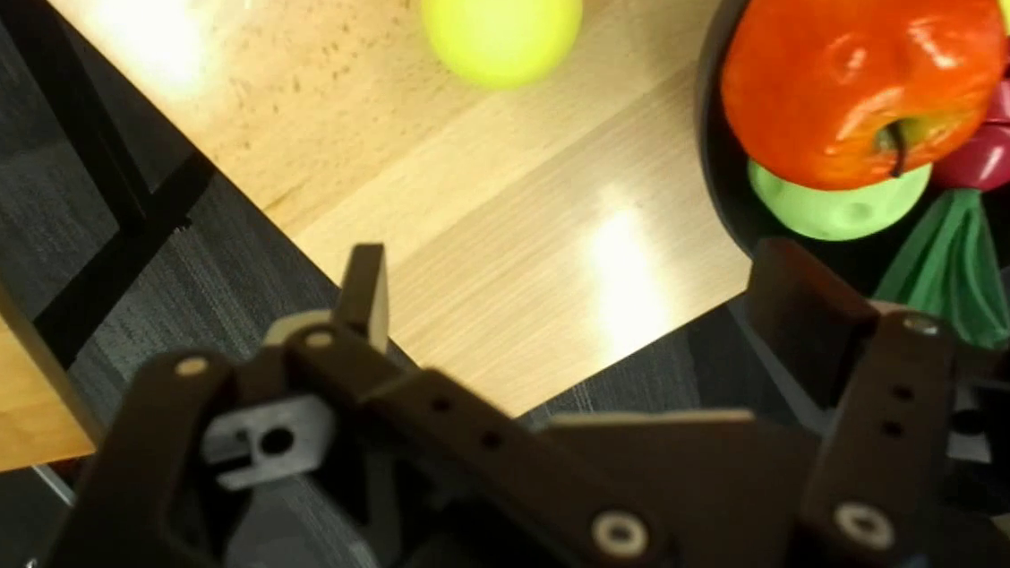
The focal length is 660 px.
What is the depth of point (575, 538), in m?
0.07
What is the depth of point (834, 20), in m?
0.18
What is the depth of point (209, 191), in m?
1.22
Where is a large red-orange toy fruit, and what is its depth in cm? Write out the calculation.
Pixel: (860, 57)
Edge pixels: (748, 2), (984, 115)
Span in pixels = sqrt((984 - 748)^2 + (115 - 2)^2) = 262 px
True span: about 7.3 cm
Distance = focal length * true span / span in pixels = 660 * 7.3 / 262 = 18.4 cm
